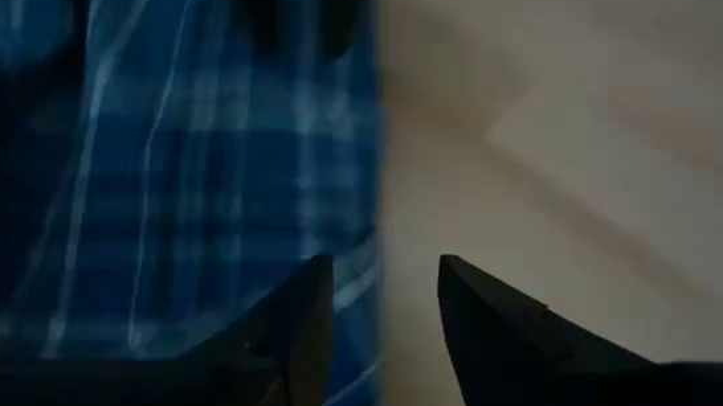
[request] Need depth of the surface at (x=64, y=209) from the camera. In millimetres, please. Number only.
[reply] 195
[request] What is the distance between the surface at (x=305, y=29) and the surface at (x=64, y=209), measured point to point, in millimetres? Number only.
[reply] 147
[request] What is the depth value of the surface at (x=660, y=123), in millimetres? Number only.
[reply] 222
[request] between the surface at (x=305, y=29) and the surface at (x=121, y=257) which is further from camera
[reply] surface at (x=305, y=29)
